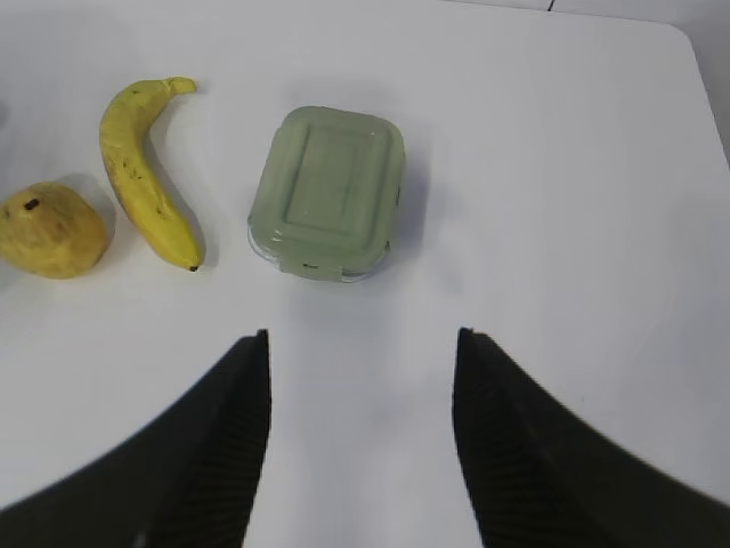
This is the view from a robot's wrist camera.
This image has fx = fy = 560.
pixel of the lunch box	[327, 188]
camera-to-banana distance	44 cm
